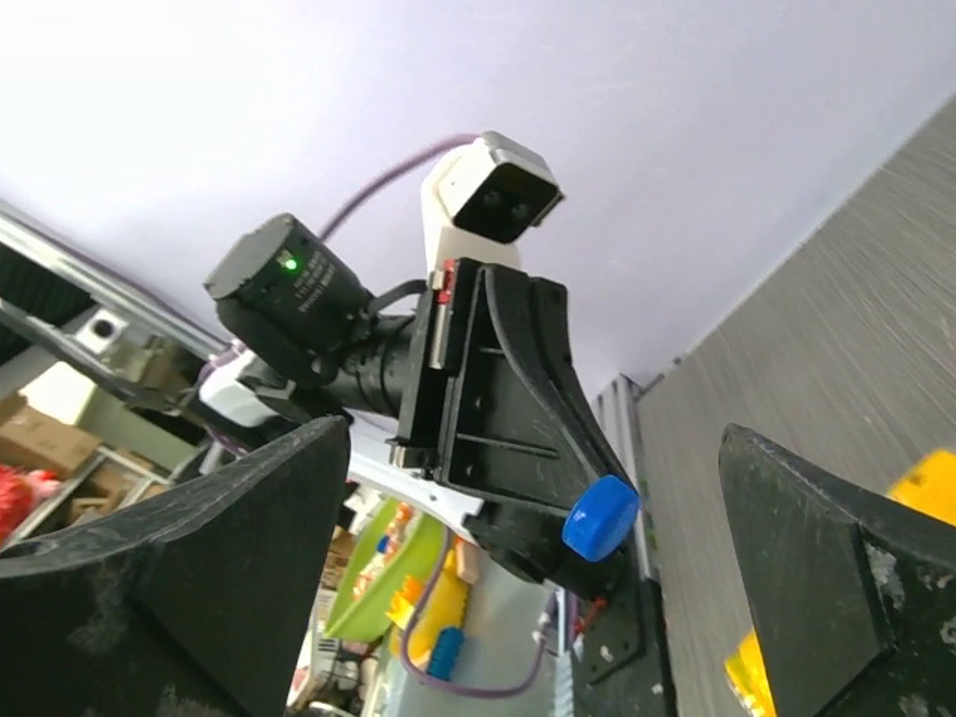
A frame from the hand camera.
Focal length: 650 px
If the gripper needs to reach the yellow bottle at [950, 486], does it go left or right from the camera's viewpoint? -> Right.
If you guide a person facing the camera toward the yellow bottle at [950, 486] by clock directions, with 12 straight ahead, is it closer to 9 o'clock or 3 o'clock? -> 9 o'clock.
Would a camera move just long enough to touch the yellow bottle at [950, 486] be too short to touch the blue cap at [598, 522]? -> No.
